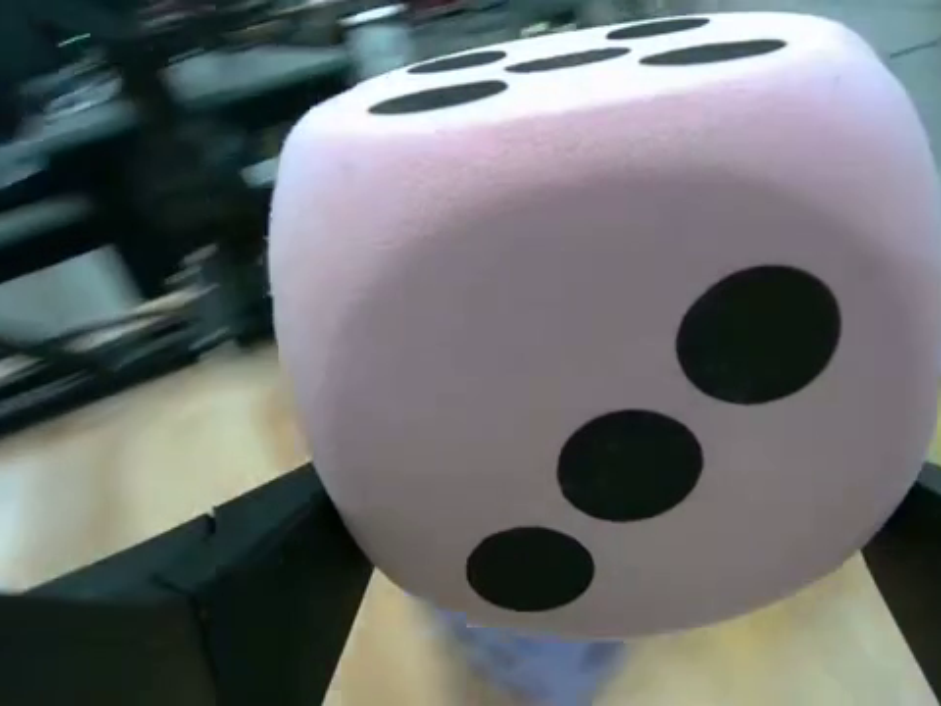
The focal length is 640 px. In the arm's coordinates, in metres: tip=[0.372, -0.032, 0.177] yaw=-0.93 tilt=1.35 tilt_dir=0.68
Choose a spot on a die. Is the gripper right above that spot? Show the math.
Die: pixel (608, 312)
Spot straight below the gripper: (623, 463)
Gap right in the picture ≈ 0.002 m
Gap up in the picture ≈ -0.026 m, ignoring height (the point only appears above the landing spot because of the viewpoint)
Picture right, in the arm's axes = (cos(yaw), sin(yaw)) = (cos(-0.93), sin(-0.93)) = (0.598, -0.802)
Picture up, in the arm's axes = (-sin(yaw), cos(yaw)) = (0.802, 0.598)
Move = gap right × picture right + gap up × picture up = 0.002 × (0.598, -0.802) + (-0.026) × (0.802, 0.598) = (-0.020, -0.017) m
New position = tip + move = (0.372, -0.032) + (-0.020, -0.017) = (0.352, -0.049) m
Distance to move = √((-0.020)² + (-0.017)²) = 0.026 m
Lined up (within 0.02 m)? 0.026 ≥ 0.02, so no
